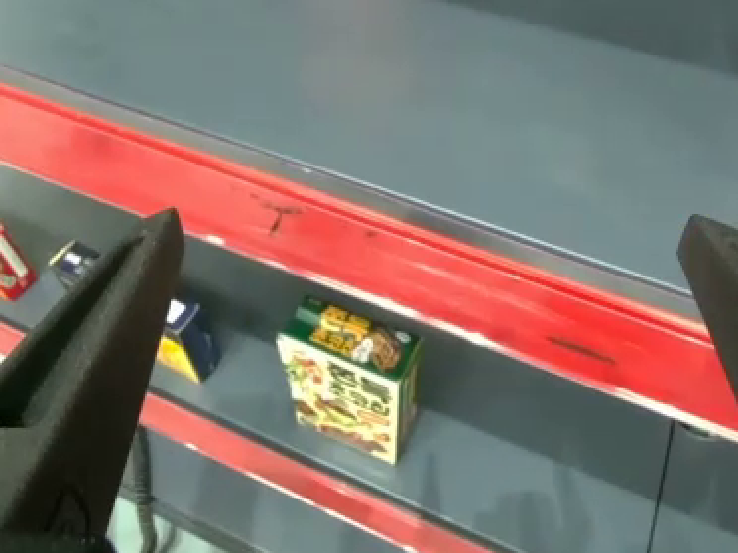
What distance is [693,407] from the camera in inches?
9.88

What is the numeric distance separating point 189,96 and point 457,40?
0.456 ft

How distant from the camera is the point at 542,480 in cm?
58.4

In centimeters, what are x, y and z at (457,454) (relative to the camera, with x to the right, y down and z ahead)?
(8.5, 16.8, 60.2)

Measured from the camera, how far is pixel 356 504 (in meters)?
0.60

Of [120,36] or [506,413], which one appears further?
[506,413]

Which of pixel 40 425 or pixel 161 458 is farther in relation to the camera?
pixel 161 458

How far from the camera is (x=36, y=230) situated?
0.75 m

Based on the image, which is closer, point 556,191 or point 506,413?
point 556,191

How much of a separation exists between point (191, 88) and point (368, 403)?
31.1 cm

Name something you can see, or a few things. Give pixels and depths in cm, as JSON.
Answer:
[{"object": "green box", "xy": [350, 375], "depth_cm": 52.2}]

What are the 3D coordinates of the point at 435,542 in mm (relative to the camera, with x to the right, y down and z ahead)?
(62, 237, 574)

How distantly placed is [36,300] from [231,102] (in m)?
0.51

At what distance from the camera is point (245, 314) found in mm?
699

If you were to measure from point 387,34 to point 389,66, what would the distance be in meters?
0.03

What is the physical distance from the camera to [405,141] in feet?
0.95

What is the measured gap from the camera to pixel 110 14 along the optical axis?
0.34 meters

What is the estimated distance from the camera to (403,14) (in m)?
0.34
